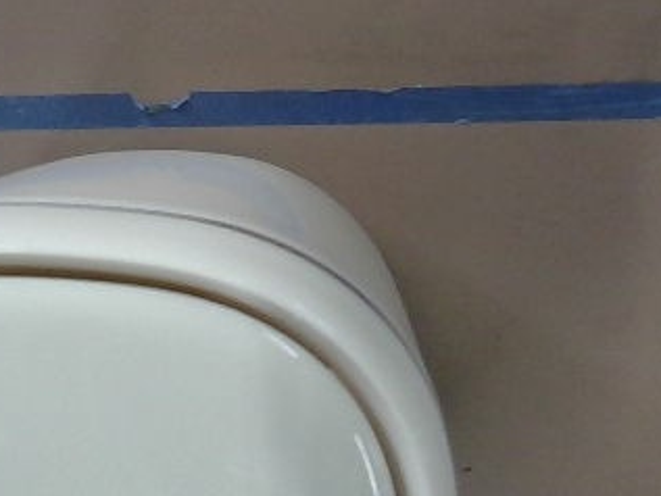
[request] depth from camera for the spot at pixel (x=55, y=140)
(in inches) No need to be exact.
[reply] The camera is separated from the spot at pixel (x=55, y=140) by 11 inches.
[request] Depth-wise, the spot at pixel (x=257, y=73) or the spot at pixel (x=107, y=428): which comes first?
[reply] In the comparison between the spot at pixel (x=257, y=73) and the spot at pixel (x=107, y=428), the closer to the camera is the spot at pixel (x=107, y=428).
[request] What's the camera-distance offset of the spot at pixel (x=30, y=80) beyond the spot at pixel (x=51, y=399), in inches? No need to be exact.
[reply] The spot at pixel (x=30, y=80) sits deeper in the scene than the spot at pixel (x=51, y=399), by 5 inches.
